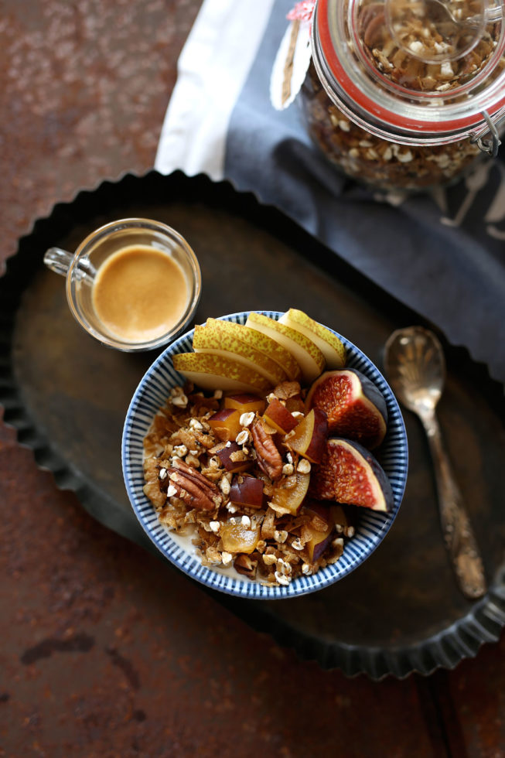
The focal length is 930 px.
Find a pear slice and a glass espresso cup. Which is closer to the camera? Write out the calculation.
Pear slice: at (219, 373), depth ≈ 40.7 cm
Glass espresso cup: at (131, 283), depth ≈ 46.6 cm
Depths: 40.7 < 46.6
Answer: pear slice
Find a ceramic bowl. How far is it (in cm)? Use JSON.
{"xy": [184, 548], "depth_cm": 40.5}
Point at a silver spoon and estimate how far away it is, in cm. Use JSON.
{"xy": [421, 398], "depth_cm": 46.5}
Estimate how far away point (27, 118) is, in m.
0.497
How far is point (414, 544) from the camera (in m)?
0.460
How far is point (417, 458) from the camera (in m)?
0.464
